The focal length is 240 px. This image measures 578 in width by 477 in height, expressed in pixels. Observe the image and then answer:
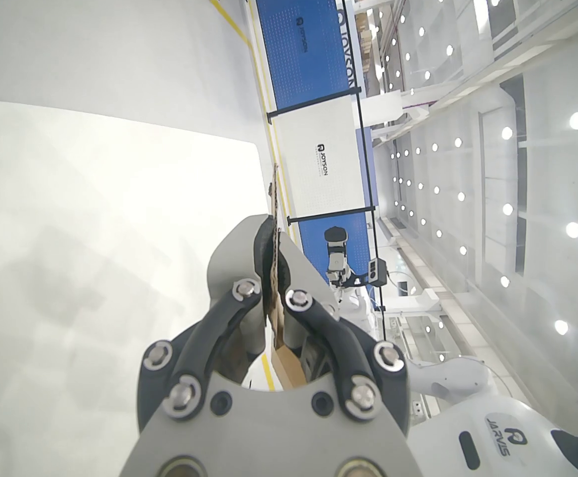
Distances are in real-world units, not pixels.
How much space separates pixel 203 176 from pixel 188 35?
68.38 inches

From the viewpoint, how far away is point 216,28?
194.0 centimetres

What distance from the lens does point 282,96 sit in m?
3.075

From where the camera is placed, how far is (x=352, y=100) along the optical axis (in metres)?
2.952

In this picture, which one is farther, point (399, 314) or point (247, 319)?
point (399, 314)

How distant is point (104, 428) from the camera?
0.744 ft

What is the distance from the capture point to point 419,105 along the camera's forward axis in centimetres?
509.5

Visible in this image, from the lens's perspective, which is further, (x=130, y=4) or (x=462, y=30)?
(x=462, y=30)

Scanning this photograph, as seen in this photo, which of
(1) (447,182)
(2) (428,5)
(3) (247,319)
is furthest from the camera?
(1) (447,182)

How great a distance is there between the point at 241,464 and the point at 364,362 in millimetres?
39

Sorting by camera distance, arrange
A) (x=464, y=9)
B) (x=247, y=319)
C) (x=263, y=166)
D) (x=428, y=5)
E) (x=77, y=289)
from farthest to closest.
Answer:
(x=428, y=5), (x=464, y=9), (x=263, y=166), (x=77, y=289), (x=247, y=319)

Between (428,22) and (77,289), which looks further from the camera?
(428,22)

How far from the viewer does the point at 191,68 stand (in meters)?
1.524

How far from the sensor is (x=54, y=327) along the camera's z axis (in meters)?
0.196

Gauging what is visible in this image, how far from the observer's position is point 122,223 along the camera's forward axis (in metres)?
0.280

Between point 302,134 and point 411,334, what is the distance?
5550mm

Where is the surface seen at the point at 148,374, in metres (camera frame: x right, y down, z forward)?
(-0.039, 0.038, 0.063)

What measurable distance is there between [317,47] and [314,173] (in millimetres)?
1499

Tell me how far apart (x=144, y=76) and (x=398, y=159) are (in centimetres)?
710.7

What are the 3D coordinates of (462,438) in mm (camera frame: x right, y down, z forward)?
(318, 364, 417)

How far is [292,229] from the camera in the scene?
11.841 ft

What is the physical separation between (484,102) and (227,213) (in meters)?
6.045

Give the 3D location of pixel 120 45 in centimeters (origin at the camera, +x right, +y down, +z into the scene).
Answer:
(-76.9, -88.2, 97.2)
